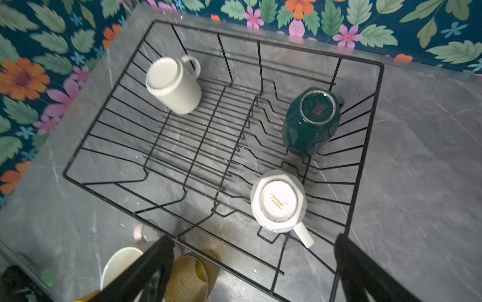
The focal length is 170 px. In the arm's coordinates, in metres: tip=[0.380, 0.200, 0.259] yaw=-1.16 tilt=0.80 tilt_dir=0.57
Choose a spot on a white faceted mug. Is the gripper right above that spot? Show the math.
White faceted mug: at (277, 199)
Where the gripper would land: (264, 225)
Error right in the picture ≈ 0.016 m
Error up in the picture ≈ 0.027 m
Picture right, in the arm's axes = (cos(yaw), sin(yaw)) = (cos(-1.16), sin(-1.16)) = (0.399, -0.917)
Picture up, in the arm's axes = (-sin(yaw), cos(yaw)) = (0.917, 0.399)
Move = error right × picture right + error up × picture up = 0.016 × (0.399, -0.917) + 0.027 × (0.917, 0.399) = (0.031, -0.004) m
Goal = tip + move = (0.380, 0.200) + (0.031, -0.004) = (0.411, 0.196) m
Distance to move = √(0.031² + (-0.004)²) = 0.031 m
Lined up (within 0.02 m)? 0.031 ≥ 0.02, so no
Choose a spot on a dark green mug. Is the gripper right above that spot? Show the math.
Dark green mug: at (312, 118)
Where the gripper would land: (264, 225)
Error right in the picture ≈ 0.066 m
Error up in the picture ≈ 0.121 m
Picture right, in the arm's axes = (cos(yaw), sin(yaw)) = (cos(-1.16), sin(-1.16)) = (0.399, -0.917)
Picture up, in the arm's axes = (-sin(yaw), cos(yaw)) = (0.917, 0.399)
Move = error right × picture right + error up × picture up = 0.066 × (0.399, -0.917) + 0.121 × (0.917, 0.399) = (0.137, -0.012) m
Goal = tip + move = (0.380, 0.200) + (0.137, -0.012) = (0.517, 0.188) m
Distance to move = √(0.137² + (-0.012)²) = 0.138 m
Lined up (within 0.02 m)? 0.138 ≥ 0.02, so no
